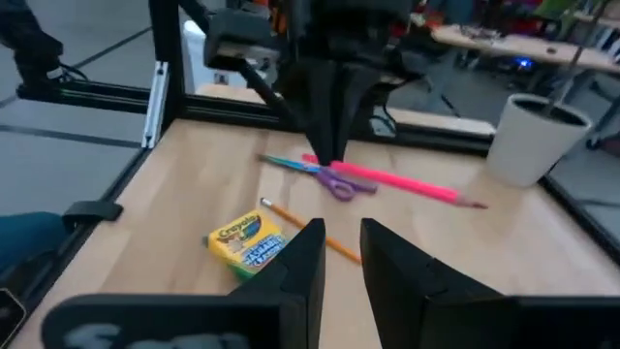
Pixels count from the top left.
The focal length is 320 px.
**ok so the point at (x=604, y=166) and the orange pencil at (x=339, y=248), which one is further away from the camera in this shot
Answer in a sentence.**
That would be the point at (x=604, y=166).

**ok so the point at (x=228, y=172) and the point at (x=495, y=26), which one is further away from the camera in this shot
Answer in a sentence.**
That would be the point at (x=495, y=26).

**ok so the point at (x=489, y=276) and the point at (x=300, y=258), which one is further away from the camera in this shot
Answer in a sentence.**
That would be the point at (x=489, y=276).

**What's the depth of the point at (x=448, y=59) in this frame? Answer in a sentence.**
I'd estimate 2.86 m.

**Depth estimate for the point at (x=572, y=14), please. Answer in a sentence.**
Its depth is about 3.10 m.

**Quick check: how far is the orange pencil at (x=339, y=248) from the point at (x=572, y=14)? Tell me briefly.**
Just about 4.11 m.

